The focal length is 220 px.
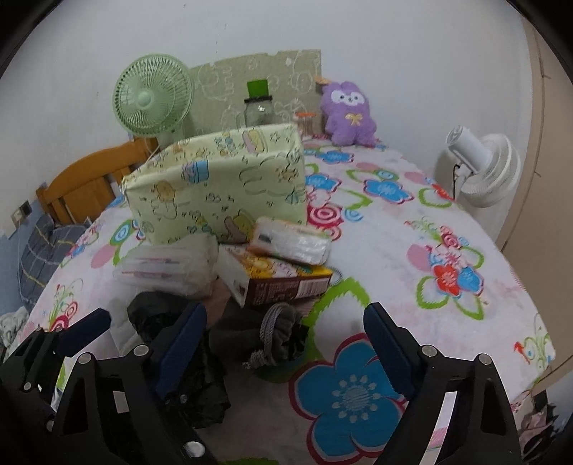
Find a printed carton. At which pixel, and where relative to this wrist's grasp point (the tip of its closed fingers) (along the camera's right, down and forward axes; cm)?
(275, 279), offset (-0.6, -1.6, 0.0)

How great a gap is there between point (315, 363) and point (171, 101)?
20.87 inches

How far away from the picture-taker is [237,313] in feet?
0.428

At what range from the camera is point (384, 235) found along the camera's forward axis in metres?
0.225

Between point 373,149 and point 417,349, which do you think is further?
point 373,149

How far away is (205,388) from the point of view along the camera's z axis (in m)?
0.098

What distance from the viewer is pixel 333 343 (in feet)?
0.470

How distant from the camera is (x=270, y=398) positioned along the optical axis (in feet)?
0.381

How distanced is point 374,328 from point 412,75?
773 mm

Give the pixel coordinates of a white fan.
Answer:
[480, 167]

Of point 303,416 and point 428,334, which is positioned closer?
point 303,416

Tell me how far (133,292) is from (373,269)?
24.8 centimetres

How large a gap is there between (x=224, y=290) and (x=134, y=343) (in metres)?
0.092

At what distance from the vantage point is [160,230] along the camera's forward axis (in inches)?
8.54

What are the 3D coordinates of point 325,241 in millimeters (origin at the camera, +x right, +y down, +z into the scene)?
(27, -2, 143)

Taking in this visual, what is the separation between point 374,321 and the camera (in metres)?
0.098

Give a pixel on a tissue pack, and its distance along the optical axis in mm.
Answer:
(292, 243), 145 mm

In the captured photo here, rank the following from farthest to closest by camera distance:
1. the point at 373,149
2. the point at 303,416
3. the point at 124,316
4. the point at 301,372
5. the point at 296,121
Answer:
the point at 296,121 > the point at 373,149 > the point at 124,316 > the point at 301,372 > the point at 303,416

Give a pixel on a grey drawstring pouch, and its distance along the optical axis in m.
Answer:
(279, 332), 0.120 m

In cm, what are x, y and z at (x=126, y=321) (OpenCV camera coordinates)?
(-13.9, 6.7, 14.9)

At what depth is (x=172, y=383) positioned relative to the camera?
0.218 ft
